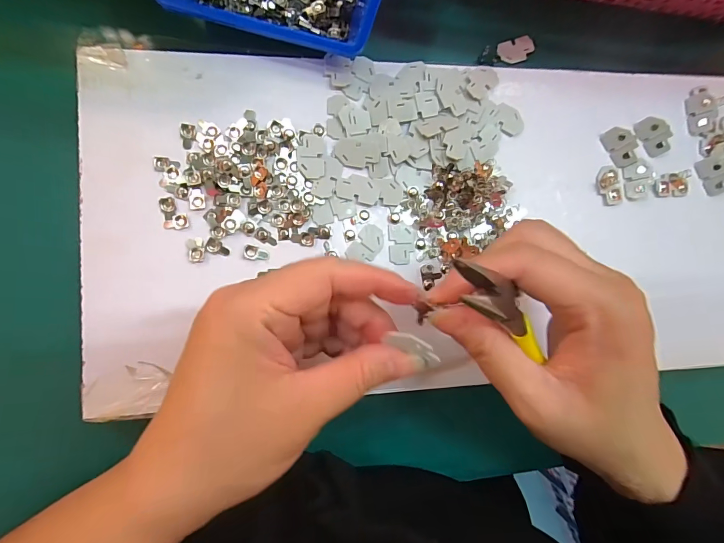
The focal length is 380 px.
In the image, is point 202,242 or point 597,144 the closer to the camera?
point 202,242

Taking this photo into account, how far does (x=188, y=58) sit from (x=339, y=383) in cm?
20.5

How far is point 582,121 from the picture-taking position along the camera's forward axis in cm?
26.2

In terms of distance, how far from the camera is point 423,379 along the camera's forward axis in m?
0.241

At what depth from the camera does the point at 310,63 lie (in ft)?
0.769

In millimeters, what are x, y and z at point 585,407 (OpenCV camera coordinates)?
(90, 55, 154)

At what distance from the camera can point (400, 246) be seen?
0.238 m

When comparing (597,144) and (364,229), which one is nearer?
(364,229)

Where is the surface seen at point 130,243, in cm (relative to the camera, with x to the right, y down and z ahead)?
(-13.0, -1.5, 21.5)

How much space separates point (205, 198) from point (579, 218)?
0.241 m

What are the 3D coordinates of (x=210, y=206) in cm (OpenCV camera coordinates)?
(-8.7, -3.7, 22.0)

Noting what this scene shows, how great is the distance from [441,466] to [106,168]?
0.903 feet

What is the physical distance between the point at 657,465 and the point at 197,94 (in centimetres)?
30.1

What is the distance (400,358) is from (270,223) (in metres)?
0.115

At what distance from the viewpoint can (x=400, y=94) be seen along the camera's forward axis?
0.236 metres

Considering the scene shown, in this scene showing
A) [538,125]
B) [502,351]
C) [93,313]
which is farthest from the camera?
[538,125]

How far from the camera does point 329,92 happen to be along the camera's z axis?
0.770ft

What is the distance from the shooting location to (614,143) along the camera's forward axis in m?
0.257

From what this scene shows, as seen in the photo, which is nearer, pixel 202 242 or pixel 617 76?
pixel 202 242

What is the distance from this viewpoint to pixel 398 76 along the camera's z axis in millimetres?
240

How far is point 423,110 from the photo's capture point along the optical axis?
0.240 metres

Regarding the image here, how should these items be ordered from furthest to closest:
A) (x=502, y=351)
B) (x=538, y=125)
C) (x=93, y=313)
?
(x=538, y=125), (x=93, y=313), (x=502, y=351)

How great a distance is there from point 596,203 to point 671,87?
103mm
